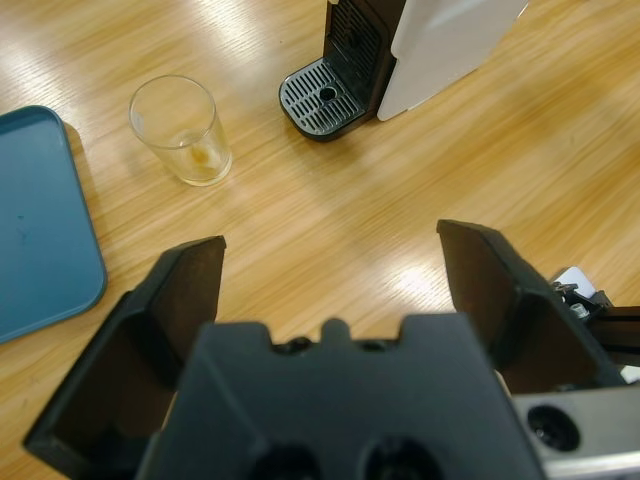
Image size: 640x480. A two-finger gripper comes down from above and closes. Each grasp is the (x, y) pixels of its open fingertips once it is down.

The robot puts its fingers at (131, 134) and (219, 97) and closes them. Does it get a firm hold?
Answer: Yes

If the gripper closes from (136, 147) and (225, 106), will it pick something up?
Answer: Yes

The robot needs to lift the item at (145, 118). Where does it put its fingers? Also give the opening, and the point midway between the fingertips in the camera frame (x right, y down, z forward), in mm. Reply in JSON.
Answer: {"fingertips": [[135, 145], [223, 102]], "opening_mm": 90, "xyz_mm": [-137, -127, 277]}

